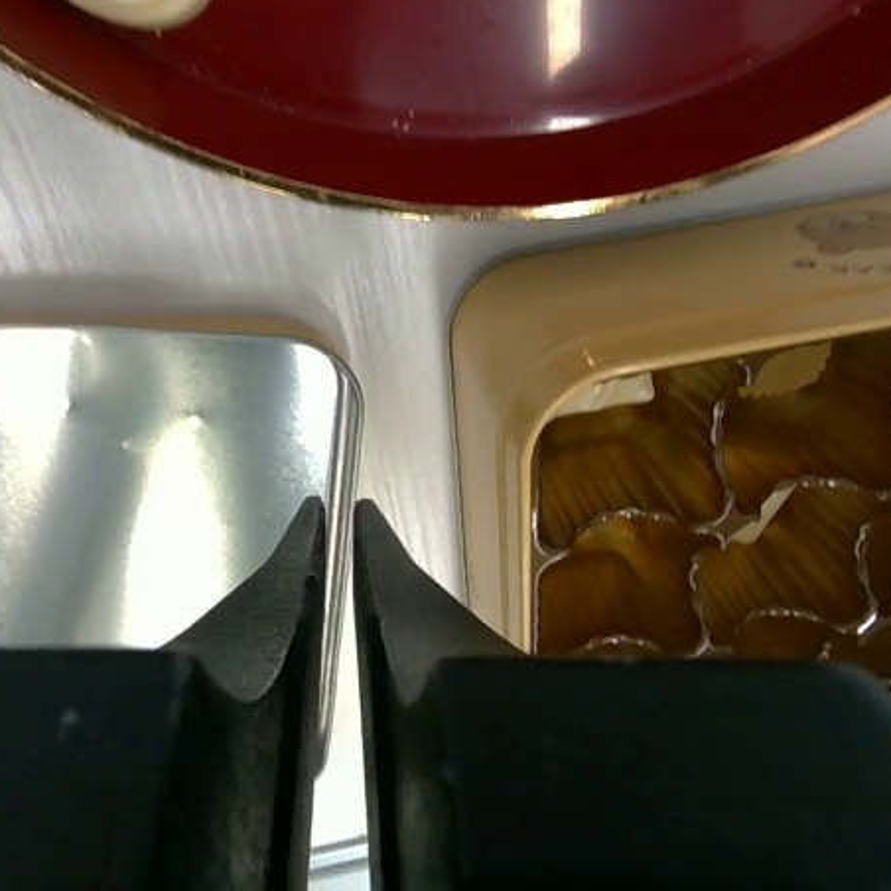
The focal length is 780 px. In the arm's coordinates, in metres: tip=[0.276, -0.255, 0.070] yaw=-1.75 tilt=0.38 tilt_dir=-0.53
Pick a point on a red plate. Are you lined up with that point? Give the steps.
Red plate: at (428, 77)
Spot straight below the gripper: (308, 385)
Error right in the picture ≈ 0.025 m
Error up in the picture ≈ 0.073 m
Picture right, in the arm's axes = (cos(yaw), sin(yaw)) = (cos(-1.75), sin(-1.75)) = (-0.178, -0.984)
Picture up, in the arm's axes = (-sin(yaw), cos(yaw)) = (0.984, -0.178)
Move = error right × picture right + error up × picture up = 0.025 × (-0.178, -0.984) + 0.073 × (0.984, -0.178) = (0.067, -0.038) m
Target = tip + move = (0.276, -0.255) + (0.067, -0.038) = (0.343, -0.293) m
Length of the move = √(0.067² + (-0.038)²) = 0.077 m
Lined up (within 0.02 m)? 0.077 ≥ 0.02, so no
